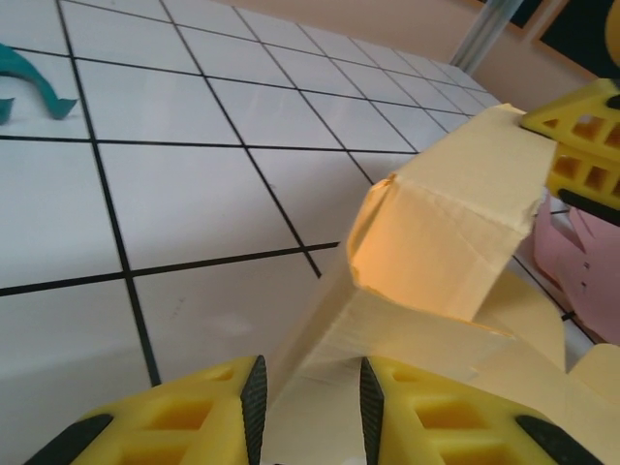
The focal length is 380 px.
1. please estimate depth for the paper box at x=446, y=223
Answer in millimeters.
Looks like 100 millimeters.
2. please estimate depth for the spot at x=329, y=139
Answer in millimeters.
Looks like 345 millimeters.
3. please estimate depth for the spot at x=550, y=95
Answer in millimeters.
Looks like 697 millimeters.
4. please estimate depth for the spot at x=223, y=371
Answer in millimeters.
Looks like 81 millimeters.
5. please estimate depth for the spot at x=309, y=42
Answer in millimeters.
Looks like 514 millimeters.
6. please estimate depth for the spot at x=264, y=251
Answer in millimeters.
Looks like 220 millimeters.
